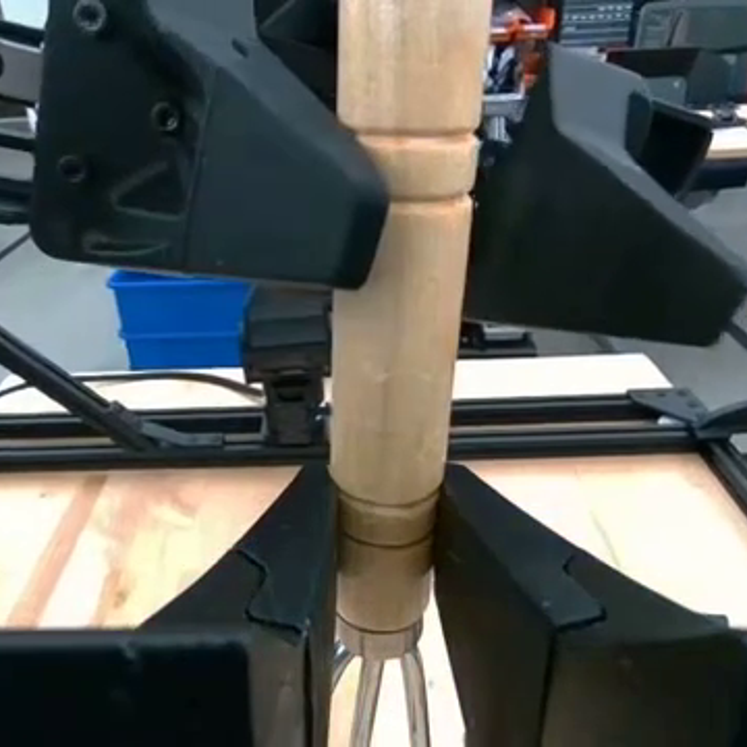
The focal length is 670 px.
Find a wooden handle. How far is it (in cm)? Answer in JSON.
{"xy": [413, 42], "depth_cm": 7.1}
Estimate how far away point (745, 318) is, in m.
2.66
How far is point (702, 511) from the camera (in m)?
0.53
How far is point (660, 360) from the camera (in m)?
2.43
